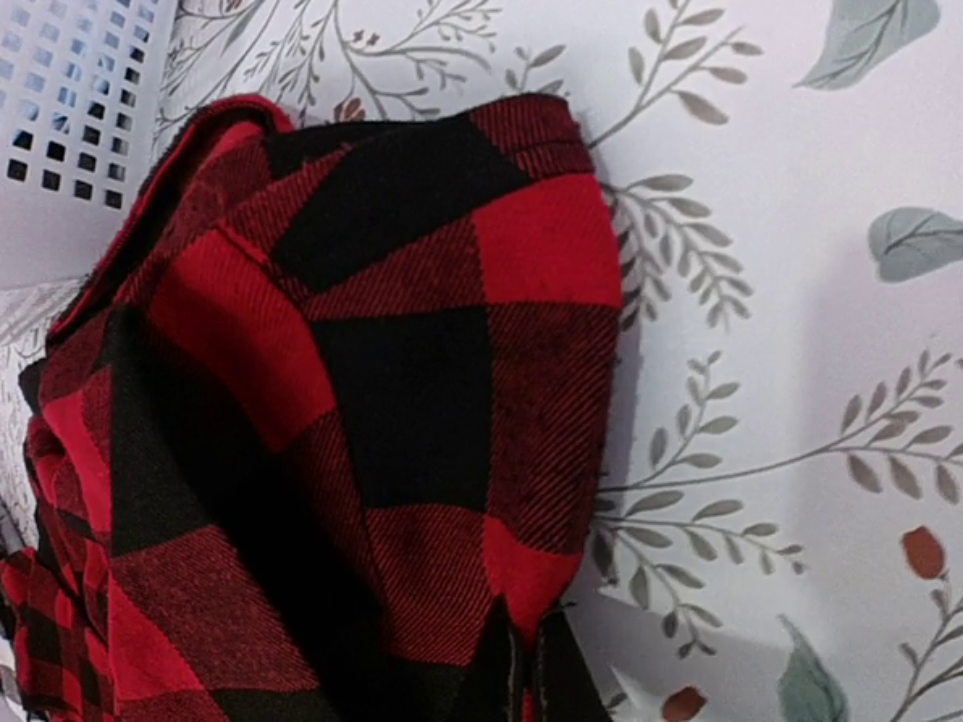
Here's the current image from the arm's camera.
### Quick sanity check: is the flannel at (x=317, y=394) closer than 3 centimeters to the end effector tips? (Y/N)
N.

